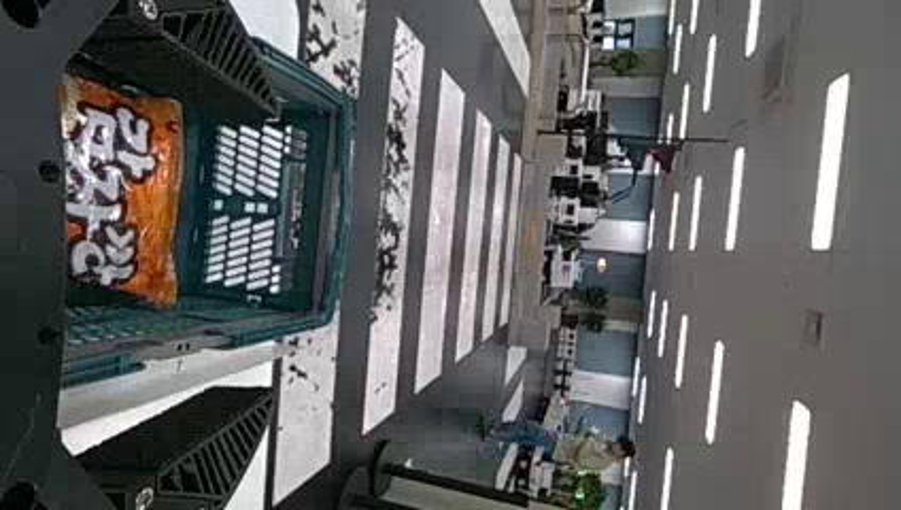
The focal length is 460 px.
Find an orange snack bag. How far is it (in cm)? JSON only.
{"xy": [124, 149], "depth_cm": 31.4}
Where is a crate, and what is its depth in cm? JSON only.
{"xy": [264, 213], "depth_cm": 43.1}
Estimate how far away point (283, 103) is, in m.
0.39
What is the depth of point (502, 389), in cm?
665.8
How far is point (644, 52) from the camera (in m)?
13.94
